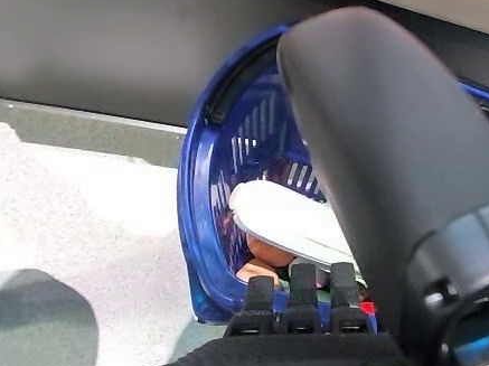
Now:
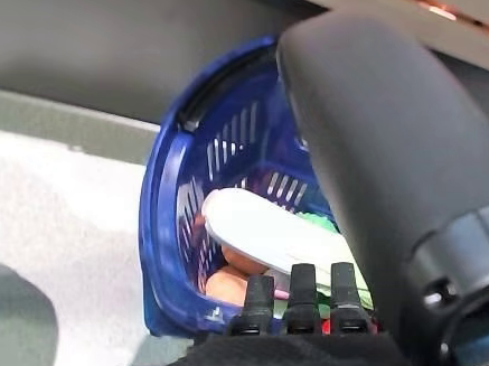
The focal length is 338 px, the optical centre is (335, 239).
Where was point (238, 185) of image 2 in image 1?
[260, 177]
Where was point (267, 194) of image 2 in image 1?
[288, 184]
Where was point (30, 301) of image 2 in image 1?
[70, 304]
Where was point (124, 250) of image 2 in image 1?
[154, 250]
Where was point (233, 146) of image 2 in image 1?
[252, 139]
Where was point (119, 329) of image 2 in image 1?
[155, 326]
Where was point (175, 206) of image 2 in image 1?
[209, 198]
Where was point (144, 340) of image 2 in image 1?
[181, 336]
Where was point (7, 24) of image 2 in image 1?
[25, 36]
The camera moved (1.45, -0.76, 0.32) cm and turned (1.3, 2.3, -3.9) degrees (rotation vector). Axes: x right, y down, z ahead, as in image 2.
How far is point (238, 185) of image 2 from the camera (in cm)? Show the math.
Same point in image 1: (260, 177)
Lens distortion: small
Corrected for the turn = (260, 177) rotated by (-1.3, -2.3, 3.9) degrees = (250, 179)
Parallax in x = 250 − 238 = 12 px
Pixels from centre = 250 − 335 = -85 px
Depth = (focal length × move right − pixels from centre × move ahead) ÷ parallax = (338 × 1.45 − (-85) × 0.32) ÷ 12 = (490.1 − (-27.2)) ÷ 12 = 517.3 ÷ 12 = 43.1 cm
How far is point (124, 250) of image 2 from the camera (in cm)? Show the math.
Same point in image 1: (154, 250)
Lens distortion: small
Corrected for the turn = (154, 250) rotated by (-1.3, -2.3, 3.9) degrees = (135, 245)
Parallax in x = 135 − 124 = 11 px
Pixels from centre = 135 − 335 = -200 px
Depth = (focal length × move right − pixels from centre × move ahead) ÷ parallax = (338 × 1.45 − (-200) × 0.32) ÷ 11 = (490.1 − (-64)) ÷ 11 = 554.1 ÷ 11 = 50.4 cm
